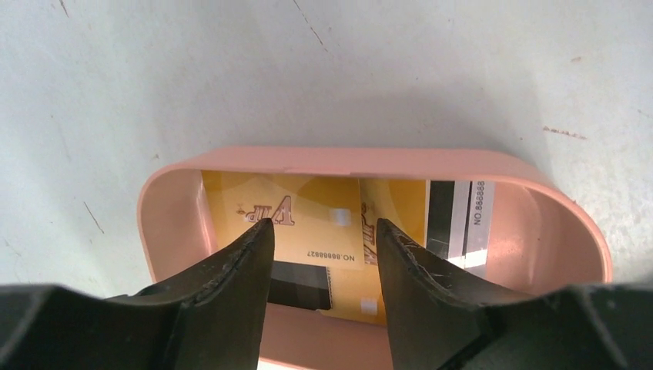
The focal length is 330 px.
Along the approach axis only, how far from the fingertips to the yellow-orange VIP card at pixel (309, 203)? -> The yellow-orange VIP card at pixel (309, 203) is 1.2cm ahead.
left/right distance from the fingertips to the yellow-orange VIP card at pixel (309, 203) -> Maybe 0.7cm to the left.
